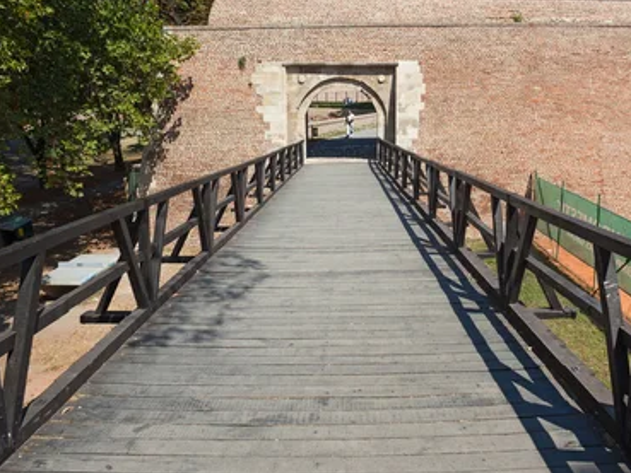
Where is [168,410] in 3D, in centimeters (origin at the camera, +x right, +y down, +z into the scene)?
(-73, 88, 271)

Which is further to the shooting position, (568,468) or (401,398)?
(401,398)

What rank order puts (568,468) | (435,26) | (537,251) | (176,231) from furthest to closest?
(435,26) > (537,251) > (176,231) > (568,468)

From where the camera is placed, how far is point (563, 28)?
47.8ft

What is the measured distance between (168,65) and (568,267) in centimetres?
1152

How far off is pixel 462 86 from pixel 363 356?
13867 millimetres

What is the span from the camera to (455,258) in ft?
17.0

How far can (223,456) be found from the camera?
2320 millimetres

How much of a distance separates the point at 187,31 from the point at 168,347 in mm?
14348

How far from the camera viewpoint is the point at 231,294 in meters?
4.43

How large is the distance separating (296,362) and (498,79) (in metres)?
14.4

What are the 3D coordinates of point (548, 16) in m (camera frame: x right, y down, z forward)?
(9.60, -9.12, 18.89)

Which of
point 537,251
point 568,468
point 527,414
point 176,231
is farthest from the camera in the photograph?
point 537,251

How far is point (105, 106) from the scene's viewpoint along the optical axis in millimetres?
12619

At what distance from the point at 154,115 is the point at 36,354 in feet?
31.8

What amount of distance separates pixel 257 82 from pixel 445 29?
618cm

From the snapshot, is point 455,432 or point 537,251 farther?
point 537,251

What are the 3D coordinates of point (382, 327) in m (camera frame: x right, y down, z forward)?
(0.50, 0.66, 3.66)

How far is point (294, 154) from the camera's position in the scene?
14038 millimetres

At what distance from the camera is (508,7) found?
1901 cm

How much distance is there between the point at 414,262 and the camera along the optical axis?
514 centimetres

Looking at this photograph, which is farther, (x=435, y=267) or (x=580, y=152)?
(x=580, y=152)

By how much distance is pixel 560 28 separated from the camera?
47.8 ft
